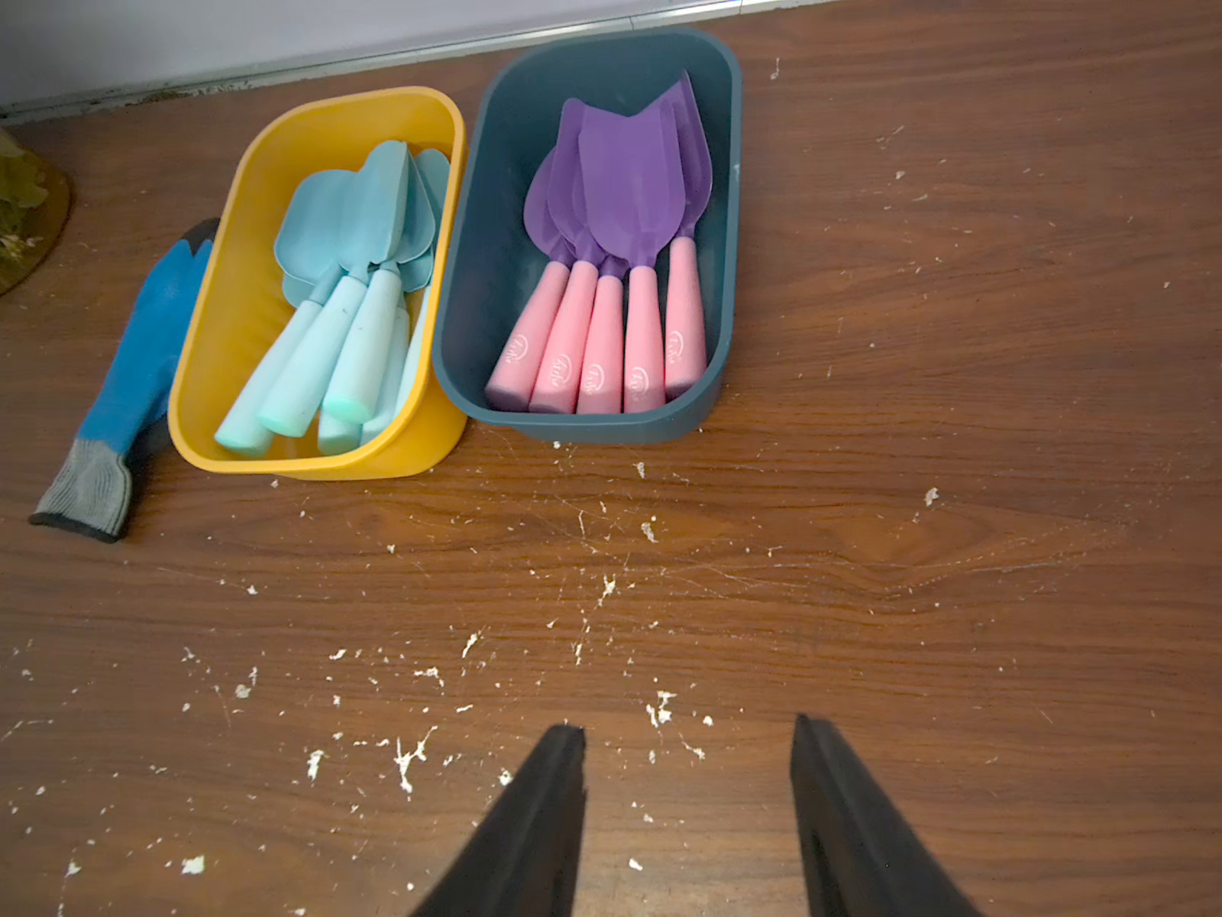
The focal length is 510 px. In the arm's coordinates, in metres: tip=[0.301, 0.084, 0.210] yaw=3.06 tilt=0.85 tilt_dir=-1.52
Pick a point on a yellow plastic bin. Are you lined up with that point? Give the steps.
Yellow plastic bin: pixel (323, 135)
Where the gripper would land if lowered vertically: (728, 708)
Offset right in the image ≈ -0.265 m
Offset up in the image ≈ 0.341 m
Image right, in the arm's axes = (cos(yaw), sin(yaw)) = (cos(3.06), sin(3.06)) = (-0.997, 0.082)
Image up, in the arm's axes = (-sin(yaw), cos(yaw)) = (-0.082, -0.997)
Move = offset right × image right + offset up × image up = -0.265 × (-0.997, 0.082) + 0.341 × (-0.082, -0.997) = (0.236, -0.362) m
New position = tip + move = (0.301, 0.084) + (0.236, -0.362) = (0.537, -0.278) m
Distance to move = √(0.236² + (-0.362)²) = 0.432 m
Lined up (within 0.02 m)? 0.432 ≥ 0.02, so no
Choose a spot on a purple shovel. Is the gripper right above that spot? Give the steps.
Purple shovel: pixel (628, 147)
Where the gripper would land if lowered vertically: (728, 708)
Offset right in the image ≈ -0.050 m
Offset up in the image ≈ 0.317 m
Image right, in the arm's axes = (cos(yaw), sin(yaw)) = (cos(3.06), sin(3.06)) = (-0.997, 0.082)
Image up, in the arm's axes = (-sin(yaw), cos(yaw)) = (-0.082, -0.997)
Move = offset right × image right + offset up × image up = -0.050 × (-0.997, 0.082) + 0.317 × (-0.082, -0.997) = (0.024, -0.320) m
New position = tip + move = (0.301, 0.084) + (0.024, -0.320) = (0.325, -0.236) m
Distance to move = √(0.024² + (-0.320)²) = 0.321 m
Lined up (within 0.02 m)? 0.321 ≥ 0.02, so no
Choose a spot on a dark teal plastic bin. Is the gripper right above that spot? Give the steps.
Dark teal plastic bin: pixel (613, 71)
Where the gripper would land if lowered vertically: (728, 708)
Offset right in the image ≈ -0.059 m
Offset up in the image ≈ 0.363 m
Image right, in the arm's axes = (cos(yaw), sin(yaw)) = (cos(3.06), sin(3.06)) = (-0.997, 0.082)
Image up, in the arm's axes = (-sin(yaw), cos(yaw)) = (-0.082, -0.997)
Move = offset right × image right + offset up × image up = -0.059 × (-0.997, 0.082) + 0.363 × (-0.082, -0.997) = (0.029, -0.367) m
New position = tip + move = (0.301, 0.084) + (0.029, -0.367) = (0.330, -0.283) m
Distance to move = √(0.029² + (-0.367)²) = 0.368 m
Lined up (within 0.02 m)? 0.368 ≥ 0.02, so no
